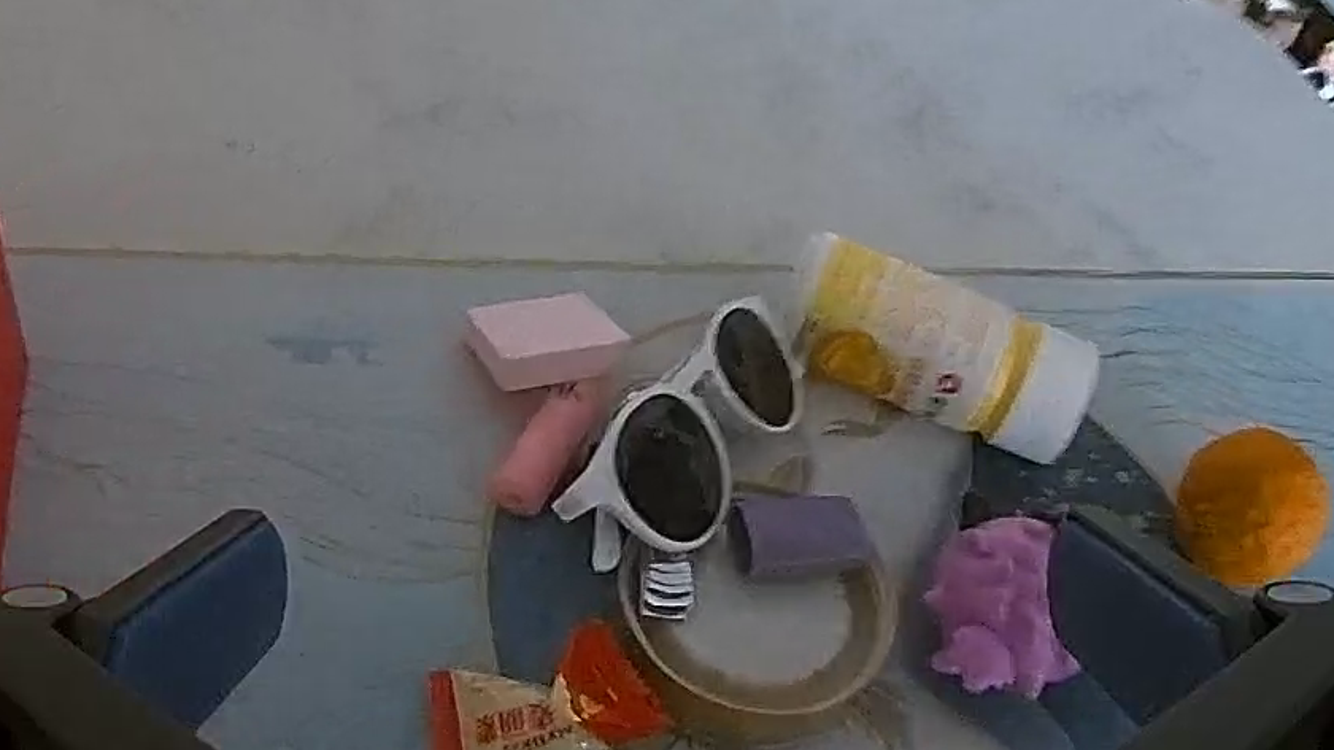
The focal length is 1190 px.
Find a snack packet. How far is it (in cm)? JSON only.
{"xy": [491, 730], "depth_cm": 27.3}
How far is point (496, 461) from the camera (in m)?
0.35
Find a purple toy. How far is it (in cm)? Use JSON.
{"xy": [994, 571], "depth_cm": 30.5}
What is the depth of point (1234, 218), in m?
0.55
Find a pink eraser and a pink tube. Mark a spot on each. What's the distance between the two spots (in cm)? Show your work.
Pink eraser: at (543, 342), depth ≈ 36.4 cm
Pink tube: at (543, 442), depth ≈ 34.5 cm
Difference in the image plane ≈ 2.8 cm
Depth difference = 36.4 − 34.5 = 1.9 cm
Distance = √(difference in the image plane² + depth difference²) = √(2.8² + 1.9²) = 3.4 cm
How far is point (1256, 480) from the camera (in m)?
0.34
